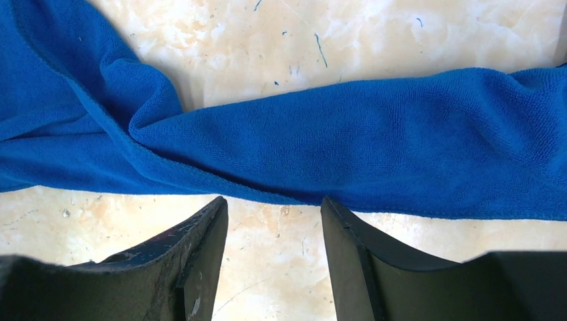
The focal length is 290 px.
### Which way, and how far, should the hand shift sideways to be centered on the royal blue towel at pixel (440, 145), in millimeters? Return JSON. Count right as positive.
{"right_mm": 103}

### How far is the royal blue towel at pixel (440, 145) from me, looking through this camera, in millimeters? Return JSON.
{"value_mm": 181}

